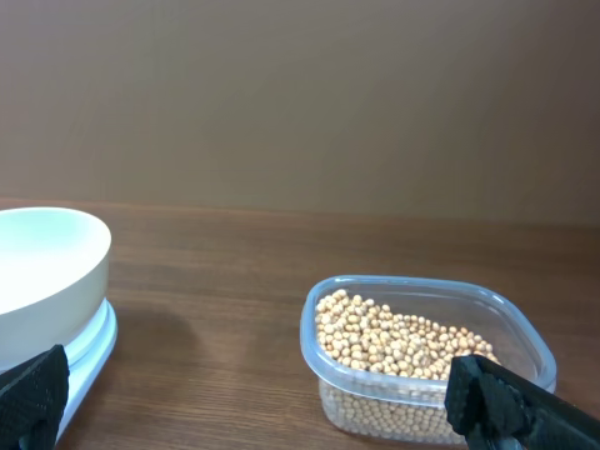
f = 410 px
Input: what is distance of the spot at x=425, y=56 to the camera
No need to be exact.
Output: 53 cm
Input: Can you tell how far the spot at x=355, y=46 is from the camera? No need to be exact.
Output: 53 cm
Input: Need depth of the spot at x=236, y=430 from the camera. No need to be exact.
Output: 28 cm
